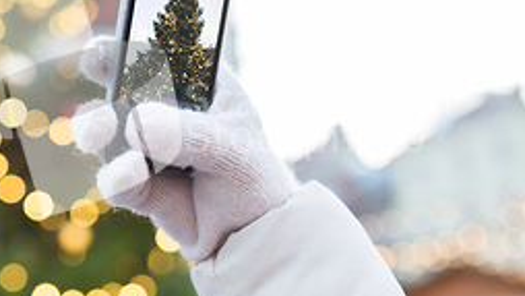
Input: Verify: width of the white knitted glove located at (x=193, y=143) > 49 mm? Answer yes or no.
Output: Yes
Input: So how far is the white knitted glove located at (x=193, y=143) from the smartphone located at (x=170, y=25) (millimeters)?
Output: Approximately 69 mm
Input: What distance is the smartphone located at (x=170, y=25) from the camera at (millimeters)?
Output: Approximately 340 mm
